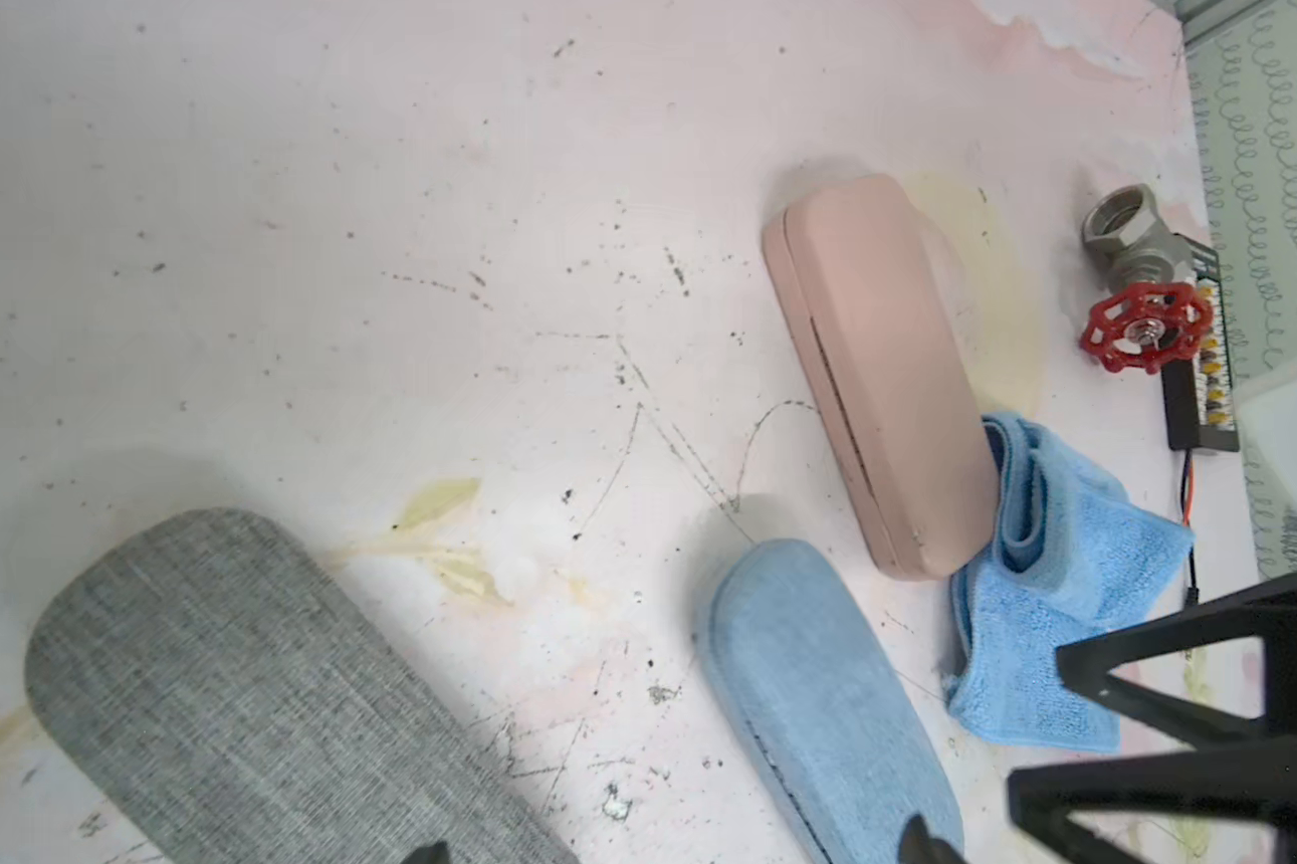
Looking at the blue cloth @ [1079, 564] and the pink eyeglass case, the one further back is the blue cloth.
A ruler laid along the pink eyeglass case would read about 16.1 cm.
